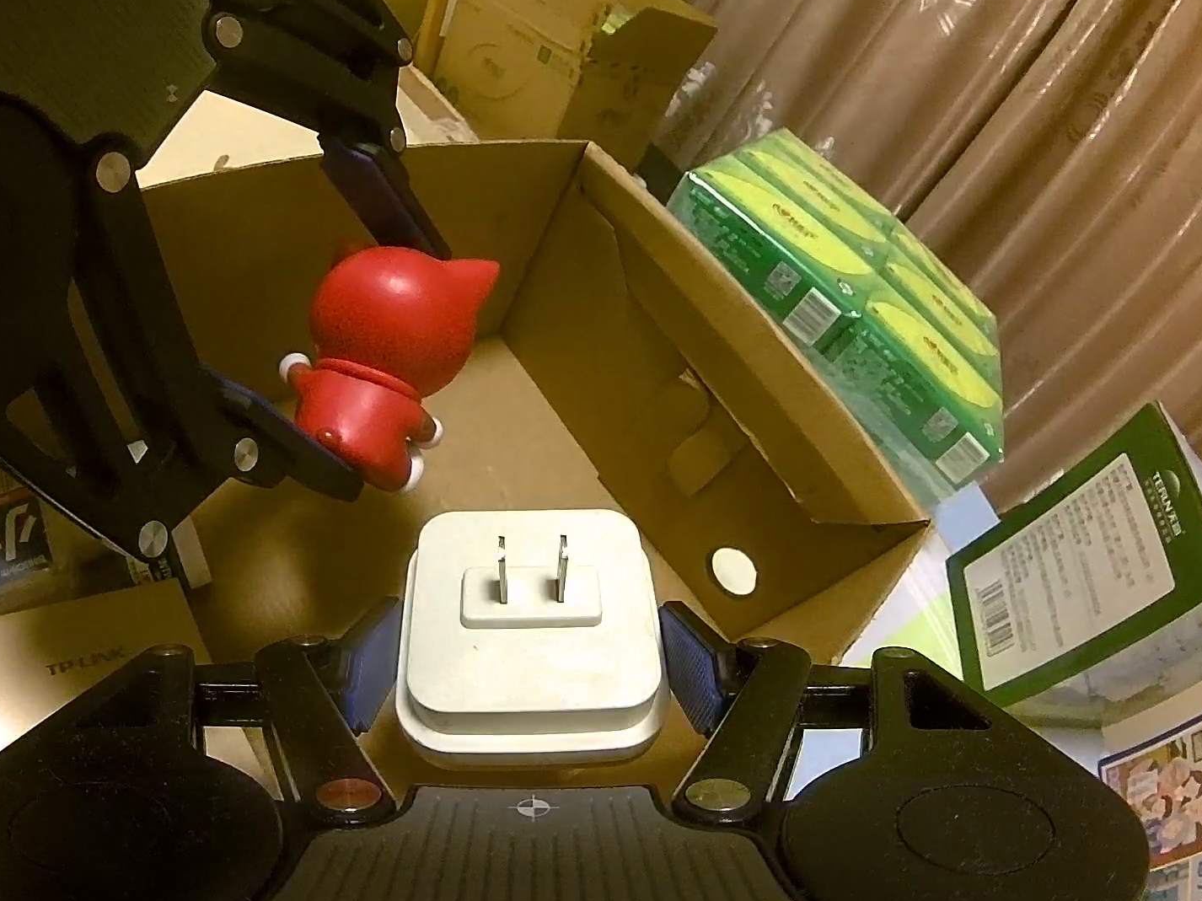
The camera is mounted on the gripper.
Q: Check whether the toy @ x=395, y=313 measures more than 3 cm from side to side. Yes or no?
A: Yes
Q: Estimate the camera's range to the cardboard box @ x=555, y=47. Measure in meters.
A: 0.857 m
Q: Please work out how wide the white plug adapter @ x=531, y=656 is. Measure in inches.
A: 2.0 in
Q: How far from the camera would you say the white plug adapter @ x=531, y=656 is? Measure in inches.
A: 4.4 in
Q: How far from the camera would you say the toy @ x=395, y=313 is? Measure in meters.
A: 0.153 m
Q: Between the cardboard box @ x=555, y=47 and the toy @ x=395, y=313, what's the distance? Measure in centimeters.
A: 94.8 cm
